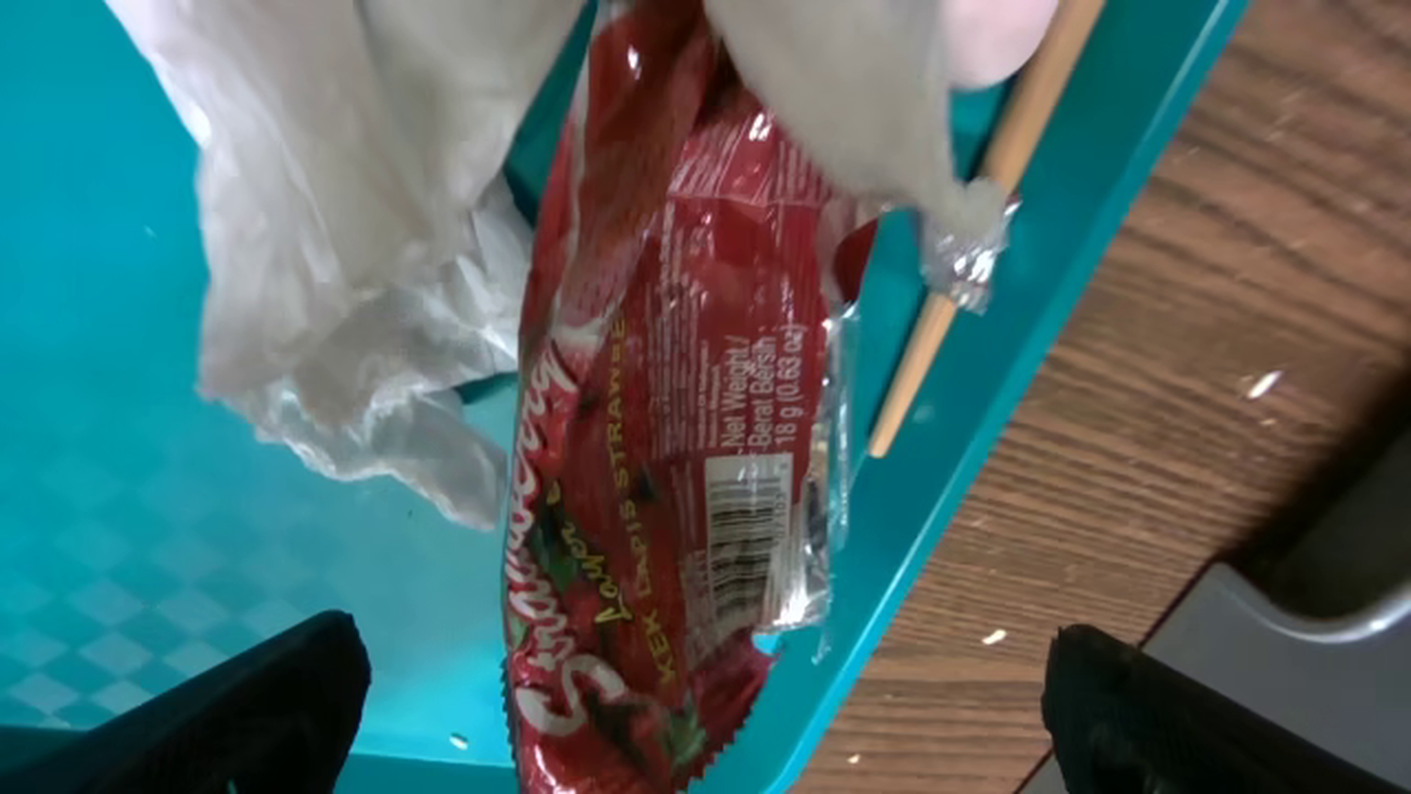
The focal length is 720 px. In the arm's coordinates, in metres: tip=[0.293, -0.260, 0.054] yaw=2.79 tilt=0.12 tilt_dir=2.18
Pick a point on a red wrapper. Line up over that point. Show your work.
Red wrapper: pixel (693, 219)
Spot straight below the gripper: (688, 533)
Error right in the image ≈ 0.001 m
Error up in the image ≈ 0.048 m
Image right, in the arm's axes = (cos(yaw), sin(yaw)) = (cos(2.79), sin(2.79)) = (-0.939, 0.344)
Image up, in the arm's axes = (-sin(yaw), cos(yaw)) = (-0.344, -0.939)
Move = error right × image right + error up × image up = 0.001 × (-0.939, 0.344) + 0.048 × (-0.344, -0.939) = (-0.017, -0.045) m
Target = tip + move = (0.293, -0.260) + (-0.017, -0.045) = (0.276, -0.305) m
Length of the move = √((-0.017)² + (-0.045)²) = 0.048 m
Lined up before the move (within 0.02 m)? 0.048 ≥ 0.02, so no
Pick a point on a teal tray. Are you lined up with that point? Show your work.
Teal tray: pixel (179, 541)
Spot straight below the gripper: (688, 533)
Error right in the image ≈ -0.108 m
Error up in the image ≈ -0.028 m
Image right, in the arm's axes = (cos(yaw), sin(yaw)) = (cos(2.79), sin(2.79)) = (-0.939, 0.344)
Image up, in the arm's axes = (-sin(yaw), cos(yaw)) = (-0.344, -0.939)
Move = error right × image right + error up × image up = -0.108 × (-0.939, 0.344) + (-0.028) × (-0.344, -0.939) = (0.111, -0.011) m
Target = tip + move = (0.293, -0.260) + (0.111, -0.011) = (0.404, -0.271) m
Length of the move = √(0.111² + (-0.011)²) = 0.112 m
Lined up (within 0.02 m)? 0.112 ≥ 0.02, so no
